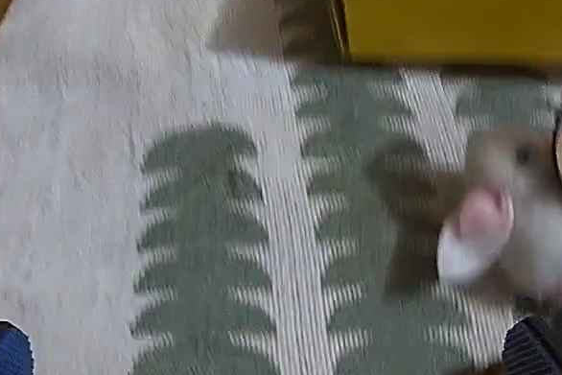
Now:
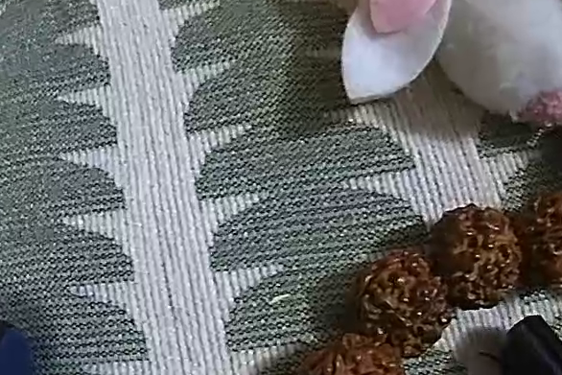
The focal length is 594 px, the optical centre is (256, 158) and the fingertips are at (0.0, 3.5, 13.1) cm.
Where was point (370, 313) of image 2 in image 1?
out of view
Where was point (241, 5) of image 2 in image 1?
[364, 202]
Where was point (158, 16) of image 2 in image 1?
[306, 201]
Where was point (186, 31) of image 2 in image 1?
[325, 216]
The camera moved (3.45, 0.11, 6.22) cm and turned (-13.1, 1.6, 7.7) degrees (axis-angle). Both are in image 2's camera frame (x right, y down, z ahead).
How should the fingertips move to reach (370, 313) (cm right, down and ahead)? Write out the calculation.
In image 1: out of view, so can't triangulate
Estimated depth ≈ 9.9 cm
Right of the camera = (x − centre x) × depth / focal length = (370 − 256) × 9.9 / 594 = 1.9 cm
Down from the camera = (y − centre y) × depth / focal length = (313 − 158) × 9.9 / 594 = 2.6 cm
From the fingertips = (right, down, depth) − fingertips = (1.9, 2.6, 9.9) − (0.0, 3.5, 13.1) = (1.9, -0.9, -3.2) cm
Would closing now pinch that exact spot? maybe
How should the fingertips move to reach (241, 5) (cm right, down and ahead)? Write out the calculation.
In image 1: (364, 202)
Lens distortion: small
With the camera's turn undone = (364, 202) rotated by (13.1, -1.6, -7.7) degrees = (344, 52)
Shift in x = 344 − 241 = 103 px
Pixels from centre = 344 − 256 = 88 px
Depth = (focal length × move right − pixels from centre × move ahead) / shift = (594 × 3.45 − 88 × 6.22) / 103 = (2049.3 − 547.36) / 103 = 1501.94 / 103 = 14.6 cm
Right of the camera = (x − centre x) × depth / focal length = (241 − 256) × 14.6 / 594 = -0.4 cm
Down from the camera = (y − centre y) × depth / focal length = (5 − 158) × 14.6 / 594 = -3.8 cm
From the fingertips = (right, down, depth) − fingertips = (-0.4, -3.8, 14.6) − (0.0, 3.5, 13.1) = (-0.4, -7.3, 1.5) cm
Would closing now pinch that exact spot? no
